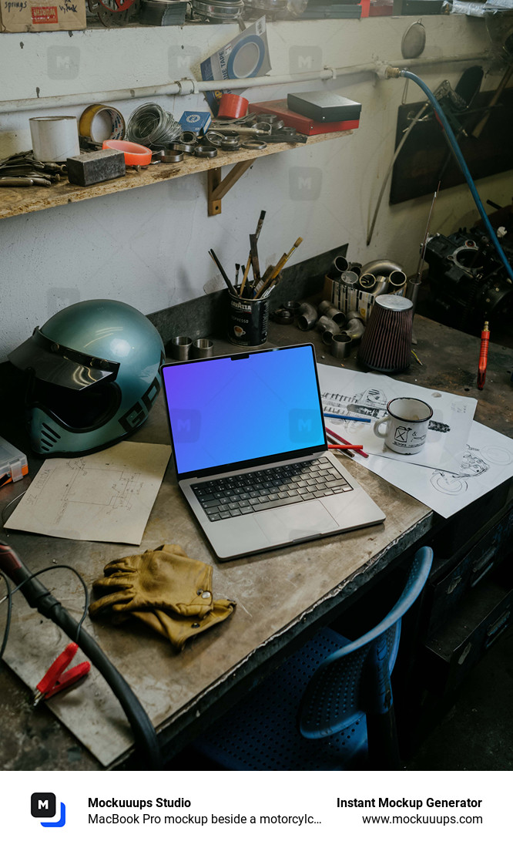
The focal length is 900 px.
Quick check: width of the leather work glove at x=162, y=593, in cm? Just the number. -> 13.3
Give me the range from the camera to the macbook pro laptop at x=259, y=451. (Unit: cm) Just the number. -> 165.0
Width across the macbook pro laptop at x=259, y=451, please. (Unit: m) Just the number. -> 0.287
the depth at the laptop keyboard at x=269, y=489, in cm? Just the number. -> 160.8
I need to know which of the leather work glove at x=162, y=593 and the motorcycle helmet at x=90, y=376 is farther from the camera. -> motorcycle helmet
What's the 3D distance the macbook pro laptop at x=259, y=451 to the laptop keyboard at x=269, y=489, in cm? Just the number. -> 8.1
